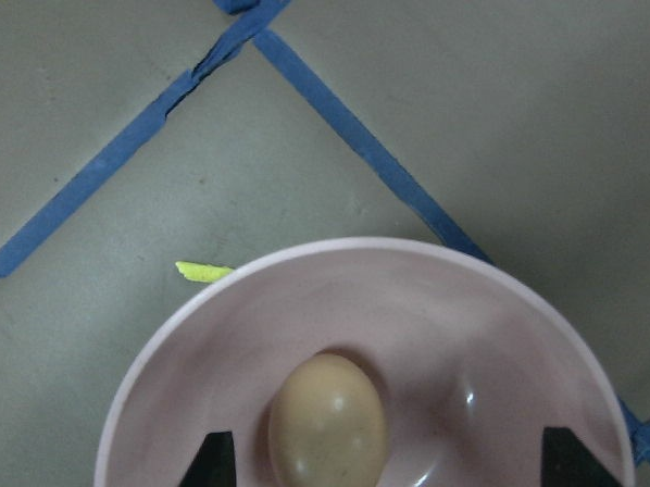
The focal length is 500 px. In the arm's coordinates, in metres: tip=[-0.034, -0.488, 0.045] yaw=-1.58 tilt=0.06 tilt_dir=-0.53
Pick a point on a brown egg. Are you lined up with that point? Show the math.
Brown egg: pixel (328, 445)
Where the gripper would land: (379, 422)
Error right in the image ≈ -0.018 m
Error up in the image ≈ -0.006 m
Image right, in the arm's axes = (cos(yaw), sin(yaw)) = (cos(-1.58), sin(-1.58)) = (-0.009, -1.000)
Image up, in the arm's axes = (-sin(yaw), cos(yaw)) = (1.000, -0.009)
Move = error right · image right + error up · image up = -0.018 · (-0.009, -1.000) + (-0.006) · (1.000, -0.009) = (-0.006, 0.018) m
Goal = tip + move = (-0.034, -0.488) + (-0.006, 0.018) = (-0.040, -0.470) m
Distance to move = √((-0.006)² + 0.018²) = 0.019 m
Lined up (within 0.02 m)? 0.019 < 0.02, so yes
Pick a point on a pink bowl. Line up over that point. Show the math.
Pink bowl: pixel (471, 359)
Where the gripper would land: (379, 422)
Error right in the image ≈ 0.036 m
Error up in the image ≈ 0.019 m
Image right, in the arm's axes = (cos(yaw), sin(yaw)) = (cos(-1.58), sin(-1.58)) = (-0.009, -1.000)
Image up, in the arm's axes = (-sin(yaw), cos(yaw)) = (1.000, -0.009)
Move = error right · image right + error up · image up = 0.036 · (-0.009, -1.000) + 0.019 · (1.000, -0.009) = (0.019, -0.036) m
Goal = tip + move = (-0.034, -0.488) + (0.019, -0.036) = (-0.015, -0.524) m
Distance to move = √(0.019² + (-0.036)²) = 0.041 m
Already lined up (within 0.02 m)? 0.041 ≥ 0.02, so no
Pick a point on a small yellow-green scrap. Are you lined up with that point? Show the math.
Small yellow-green scrap: pixel (196, 272)
Where the gripper would land: (379, 422)
Error right in the image ≈ -0.070 m
Error up in the image ≈ 0.052 m
Image right, in the arm's axes = (cos(yaw), sin(yaw)) = (cos(-1.58), sin(-1.58)) = (-0.009, -1.000)
Image up, in the arm's axes = (-sin(yaw), cos(yaw)) = (1.000, -0.009)
Move = error right · image right + error up · image up = -0.070 · (-0.009, -1.000) + 0.052 · (1.000, -0.009) = (0.053, 0.070) m
Goal = tip + move = (-0.034, -0.488) + (0.053, 0.070) = (0.019, -0.418) m
Distance to move = √(0.053² + 0.070²) = 0.088 m
Lined up (within 0.02 m)? 0.088 ≥ 0.02, so no
